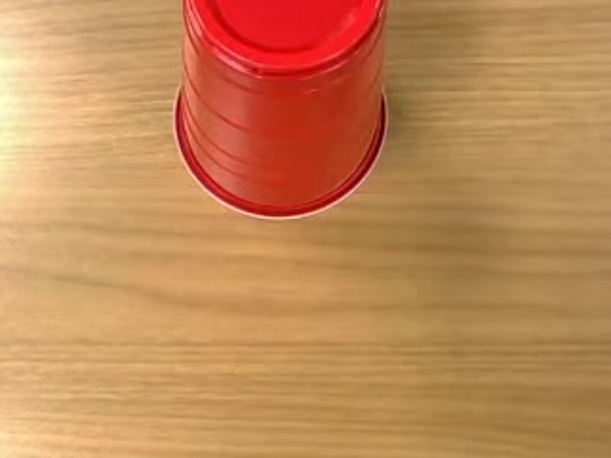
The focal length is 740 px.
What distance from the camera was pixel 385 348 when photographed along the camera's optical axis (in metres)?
0.322

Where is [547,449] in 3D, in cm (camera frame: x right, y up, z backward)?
(10.1, -9.3, -31.6)

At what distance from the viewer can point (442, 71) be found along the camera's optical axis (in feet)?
1.155

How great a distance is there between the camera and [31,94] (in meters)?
0.340

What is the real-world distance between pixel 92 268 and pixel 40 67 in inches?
3.97

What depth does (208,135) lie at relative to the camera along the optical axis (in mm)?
289

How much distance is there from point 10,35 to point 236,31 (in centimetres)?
16.9

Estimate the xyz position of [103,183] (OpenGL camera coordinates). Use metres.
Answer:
(-0.092, 0.021, -0.332)

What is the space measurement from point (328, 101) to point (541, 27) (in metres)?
0.156

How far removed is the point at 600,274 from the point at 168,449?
202 millimetres

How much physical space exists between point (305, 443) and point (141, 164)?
0.473 ft

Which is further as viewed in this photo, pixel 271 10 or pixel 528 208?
pixel 528 208

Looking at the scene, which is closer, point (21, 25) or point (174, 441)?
point (174, 441)

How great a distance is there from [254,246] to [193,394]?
0.231ft

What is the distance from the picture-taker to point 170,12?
35.2cm

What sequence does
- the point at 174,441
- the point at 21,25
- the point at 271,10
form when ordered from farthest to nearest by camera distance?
1. the point at 21,25
2. the point at 174,441
3. the point at 271,10

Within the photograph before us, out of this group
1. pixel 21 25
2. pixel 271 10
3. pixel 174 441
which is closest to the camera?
pixel 271 10

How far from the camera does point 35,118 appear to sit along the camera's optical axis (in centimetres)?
33.7

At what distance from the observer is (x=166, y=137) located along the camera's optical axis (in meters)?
0.338

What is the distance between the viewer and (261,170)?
0.293 meters

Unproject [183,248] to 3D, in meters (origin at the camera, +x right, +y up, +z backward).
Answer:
(-0.055, -0.009, -0.327)

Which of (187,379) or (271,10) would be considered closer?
(271,10)

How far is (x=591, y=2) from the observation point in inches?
14.29
